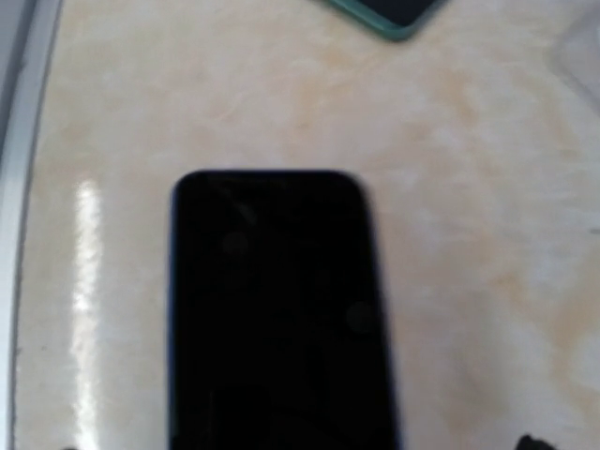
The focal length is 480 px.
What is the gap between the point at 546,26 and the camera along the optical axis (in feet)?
0.816

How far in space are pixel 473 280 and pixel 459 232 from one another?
0.065 ft

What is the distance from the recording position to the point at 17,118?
0.177m

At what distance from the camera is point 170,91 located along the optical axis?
0.629 ft

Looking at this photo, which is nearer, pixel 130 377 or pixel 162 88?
pixel 130 377

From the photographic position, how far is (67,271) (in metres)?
0.156

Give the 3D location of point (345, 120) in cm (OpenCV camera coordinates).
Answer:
(2.1, -4.4, 19.8)

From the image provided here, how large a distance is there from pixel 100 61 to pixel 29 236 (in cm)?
8.4

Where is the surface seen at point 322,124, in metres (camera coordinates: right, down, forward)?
(0.011, -0.042, 0.195)

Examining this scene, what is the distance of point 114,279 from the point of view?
157 millimetres

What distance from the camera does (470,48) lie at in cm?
22.9

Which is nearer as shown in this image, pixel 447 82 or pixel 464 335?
pixel 464 335

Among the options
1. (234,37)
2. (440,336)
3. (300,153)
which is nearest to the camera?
(440,336)

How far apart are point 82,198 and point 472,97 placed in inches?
6.96

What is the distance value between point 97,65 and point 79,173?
55 mm

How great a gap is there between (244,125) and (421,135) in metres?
0.076

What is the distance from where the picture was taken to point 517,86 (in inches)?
8.77

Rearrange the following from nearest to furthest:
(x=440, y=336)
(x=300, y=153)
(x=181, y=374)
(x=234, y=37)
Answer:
1. (x=181, y=374)
2. (x=440, y=336)
3. (x=300, y=153)
4. (x=234, y=37)

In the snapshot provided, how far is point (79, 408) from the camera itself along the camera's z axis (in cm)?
13.8

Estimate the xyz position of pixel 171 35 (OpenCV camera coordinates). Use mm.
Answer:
(-56, -86, 205)

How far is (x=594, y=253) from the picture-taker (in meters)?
0.189

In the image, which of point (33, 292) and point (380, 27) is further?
point (380, 27)
